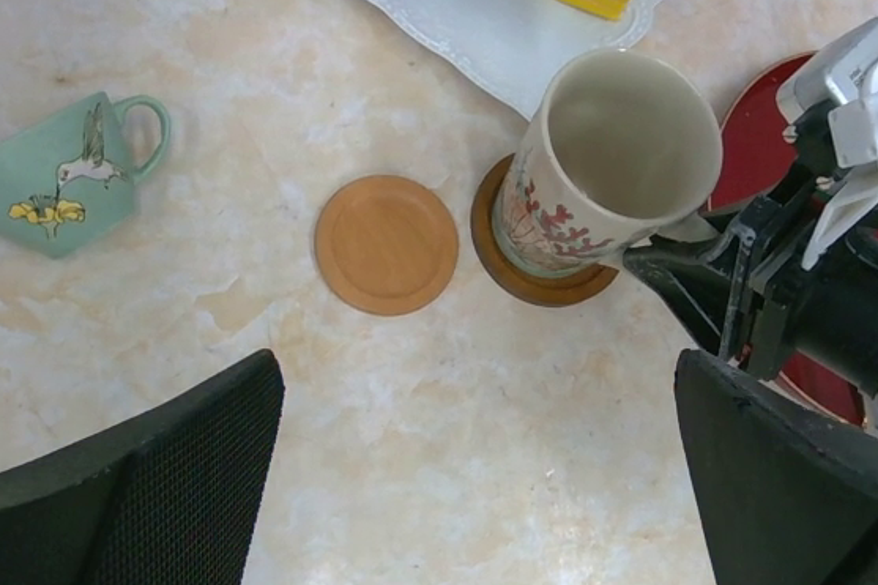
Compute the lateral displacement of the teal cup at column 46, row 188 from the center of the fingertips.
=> 21.8 cm to the left, more or less.
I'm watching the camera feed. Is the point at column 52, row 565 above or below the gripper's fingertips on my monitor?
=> In the camera image, the point at column 52, row 565 is below the gripper's fingertips.
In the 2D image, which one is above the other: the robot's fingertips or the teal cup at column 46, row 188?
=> The teal cup at column 46, row 188 appears above the robot's fingertips in the 2D image.
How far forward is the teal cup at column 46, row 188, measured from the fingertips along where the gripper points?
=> Around 17.3 cm forward.
